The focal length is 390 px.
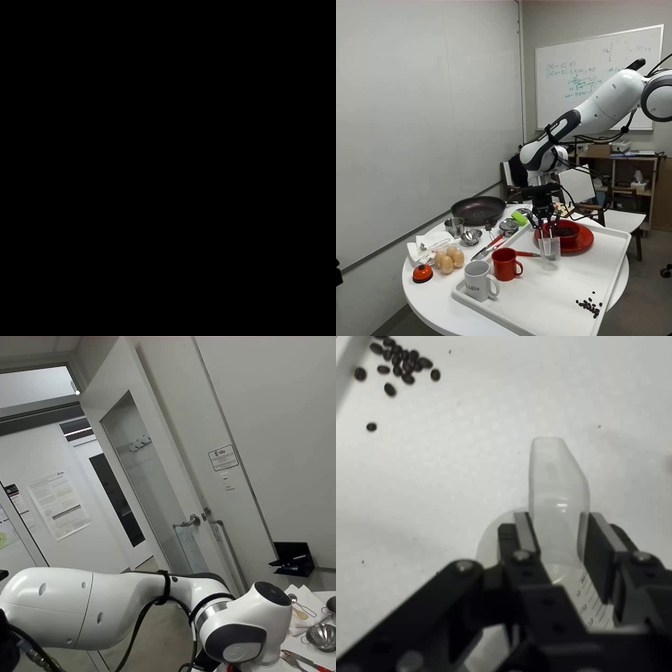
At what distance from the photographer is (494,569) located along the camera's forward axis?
13.1 cm

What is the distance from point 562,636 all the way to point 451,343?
0.295m

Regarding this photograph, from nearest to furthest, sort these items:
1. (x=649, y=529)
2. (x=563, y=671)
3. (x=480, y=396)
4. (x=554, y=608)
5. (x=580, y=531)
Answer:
(x=563, y=671), (x=554, y=608), (x=580, y=531), (x=649, y=529), (x=480, y=396)

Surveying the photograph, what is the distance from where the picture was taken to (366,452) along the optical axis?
319 millimetres

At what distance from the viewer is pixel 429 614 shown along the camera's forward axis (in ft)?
0.326

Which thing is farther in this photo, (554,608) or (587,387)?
(587,387)

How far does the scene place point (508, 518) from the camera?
0.286 m

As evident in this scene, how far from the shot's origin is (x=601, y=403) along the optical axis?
0.301 m

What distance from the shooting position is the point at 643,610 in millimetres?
103

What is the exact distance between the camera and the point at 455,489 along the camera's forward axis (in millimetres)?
305

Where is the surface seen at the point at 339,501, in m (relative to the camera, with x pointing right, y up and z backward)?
(-0.136, 0.002, -0.315)

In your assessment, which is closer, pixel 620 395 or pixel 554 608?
pixel 554 608

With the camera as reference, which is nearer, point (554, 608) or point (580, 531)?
point (554, 608)

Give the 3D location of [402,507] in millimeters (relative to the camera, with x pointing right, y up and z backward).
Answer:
(-82, -3, -307)

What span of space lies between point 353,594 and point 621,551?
0.237 meters

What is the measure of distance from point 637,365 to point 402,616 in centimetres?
27.6

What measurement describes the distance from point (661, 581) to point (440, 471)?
8.64 inches

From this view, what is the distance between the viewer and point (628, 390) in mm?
300

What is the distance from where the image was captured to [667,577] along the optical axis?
0.125 metres

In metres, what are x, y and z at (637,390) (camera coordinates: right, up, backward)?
(0.101, 0.087, -0.299)

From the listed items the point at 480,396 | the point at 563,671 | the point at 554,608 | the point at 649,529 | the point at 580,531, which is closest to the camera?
the point at 563,671

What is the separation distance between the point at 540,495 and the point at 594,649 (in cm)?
10.2

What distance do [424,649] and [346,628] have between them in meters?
0.240
